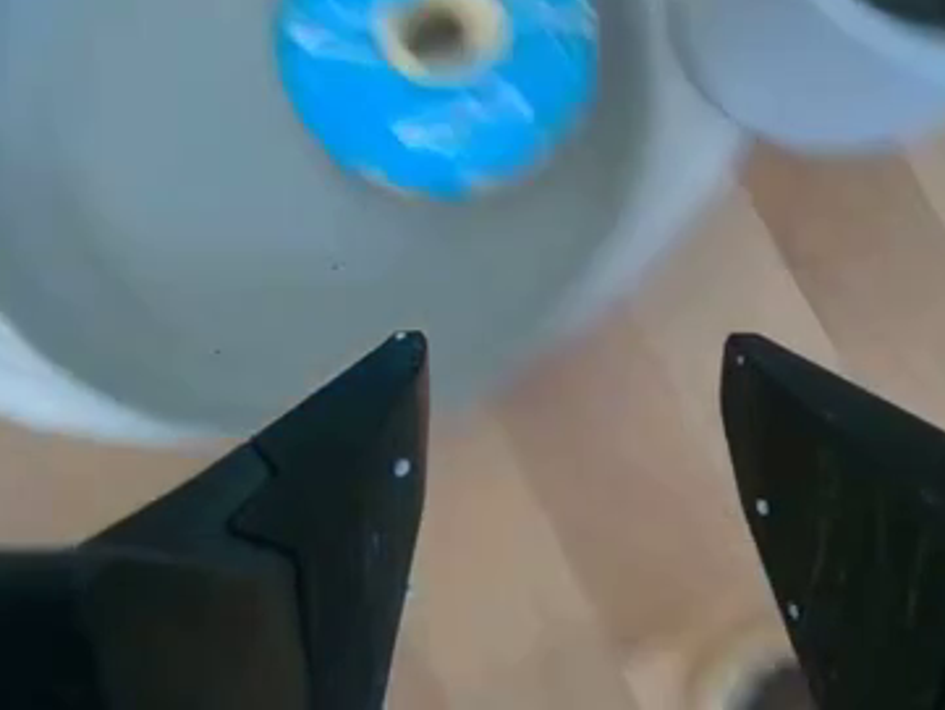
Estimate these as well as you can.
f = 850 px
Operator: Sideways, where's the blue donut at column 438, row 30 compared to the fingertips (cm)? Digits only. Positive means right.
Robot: -3.1
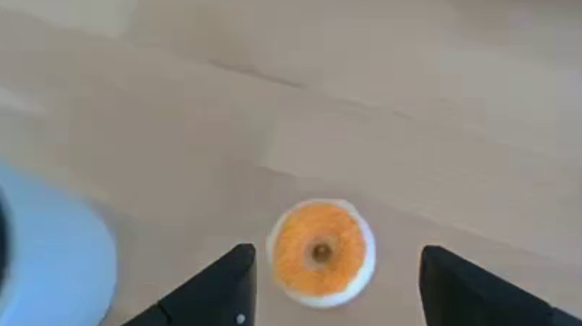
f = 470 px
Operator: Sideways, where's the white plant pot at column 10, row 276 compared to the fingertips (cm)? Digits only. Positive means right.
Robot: -11.5
